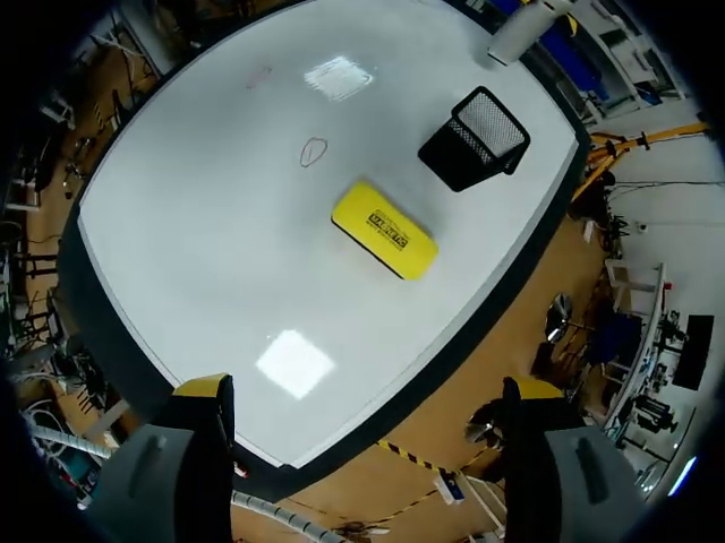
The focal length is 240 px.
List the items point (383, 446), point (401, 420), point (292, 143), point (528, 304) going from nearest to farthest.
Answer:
point (292, 143), point (401, 420), point (383, 446), point (528, 304)

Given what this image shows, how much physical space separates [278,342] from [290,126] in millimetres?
250

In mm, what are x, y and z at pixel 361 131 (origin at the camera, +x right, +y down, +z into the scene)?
(-8, -171, 244)

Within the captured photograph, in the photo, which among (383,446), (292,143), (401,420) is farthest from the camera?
(383,446)

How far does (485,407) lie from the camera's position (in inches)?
49.06

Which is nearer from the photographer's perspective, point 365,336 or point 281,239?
point 281,239

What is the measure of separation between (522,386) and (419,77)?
0.377 metres

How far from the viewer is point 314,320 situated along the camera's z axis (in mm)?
251

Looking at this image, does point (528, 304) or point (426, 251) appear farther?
point (528, 304)

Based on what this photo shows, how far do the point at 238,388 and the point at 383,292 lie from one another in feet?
0.706

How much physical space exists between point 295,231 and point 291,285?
5.7cm

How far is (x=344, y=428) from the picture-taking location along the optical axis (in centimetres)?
26.7

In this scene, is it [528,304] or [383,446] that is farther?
[528,304]

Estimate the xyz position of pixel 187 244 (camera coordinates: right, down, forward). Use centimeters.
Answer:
(-20.9, -3.7, 21.7)

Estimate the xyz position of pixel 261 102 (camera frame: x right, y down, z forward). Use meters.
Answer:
(-0.134, -0.219, 0.217)

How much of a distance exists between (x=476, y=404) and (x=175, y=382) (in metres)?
1.539

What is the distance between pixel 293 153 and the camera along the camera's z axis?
23.3 cm

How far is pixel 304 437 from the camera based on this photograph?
260mm

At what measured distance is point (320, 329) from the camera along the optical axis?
0.253 meters

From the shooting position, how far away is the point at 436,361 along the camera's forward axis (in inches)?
11.18

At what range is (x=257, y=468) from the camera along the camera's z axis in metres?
0.252

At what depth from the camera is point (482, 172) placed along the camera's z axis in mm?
208

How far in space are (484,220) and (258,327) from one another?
304mm
